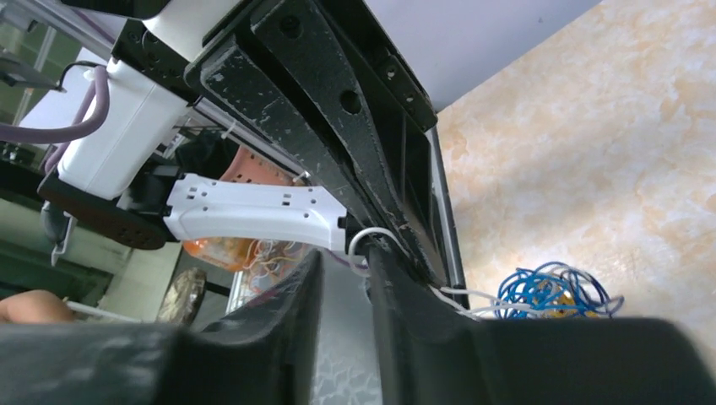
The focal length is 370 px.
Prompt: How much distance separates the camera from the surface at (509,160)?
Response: 46.5 cm

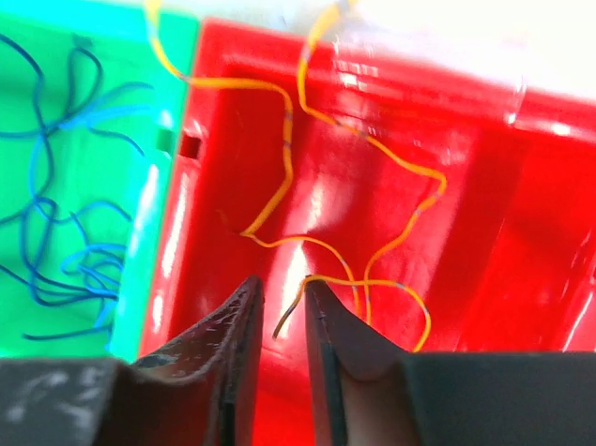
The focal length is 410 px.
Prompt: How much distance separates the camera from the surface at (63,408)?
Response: 3.5 cm

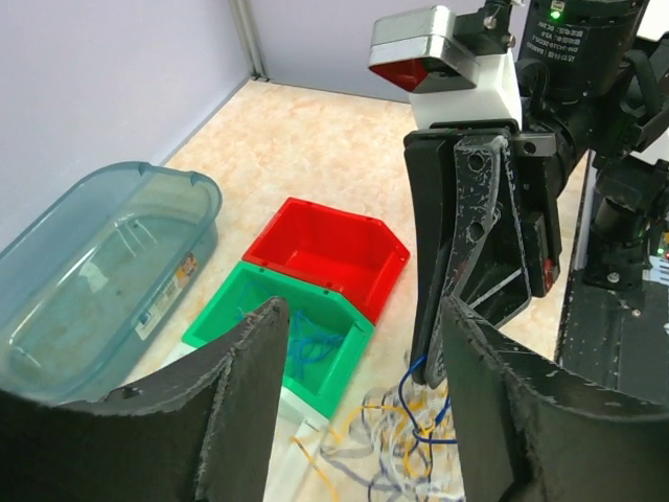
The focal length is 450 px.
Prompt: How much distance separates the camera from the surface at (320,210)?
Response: 60.8 cm

